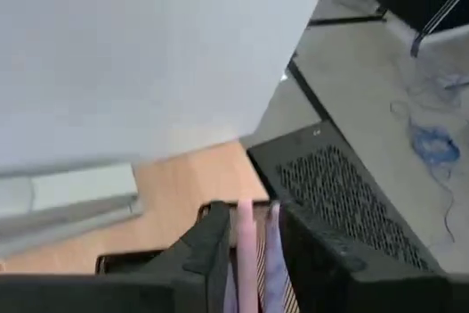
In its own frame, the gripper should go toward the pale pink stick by 0.4 cm to the left and 0.3 cm down.
